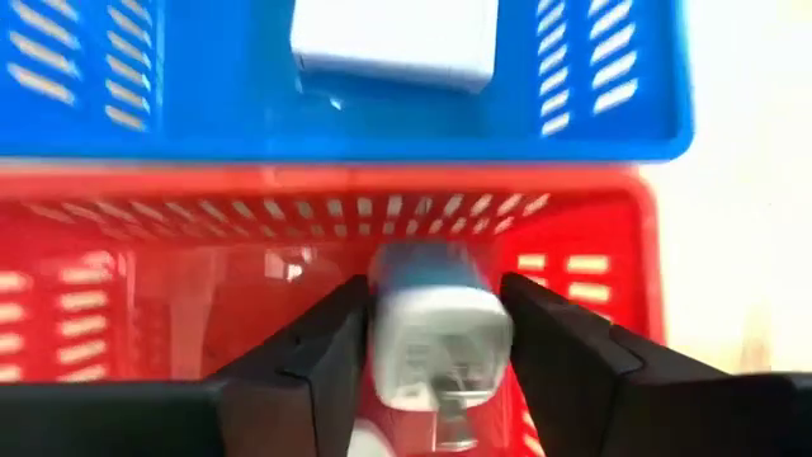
In a depth visualization where nearer surfaces are drawn brighter, which would appear brighter, the white flat timer or the white adapter?
=> The white adapter
By the rule that equal-sized things look smaller with distance, which of two equal-sized objects at these positions would seem largest, the white adapter or the white flat timer?
=> The white adapter
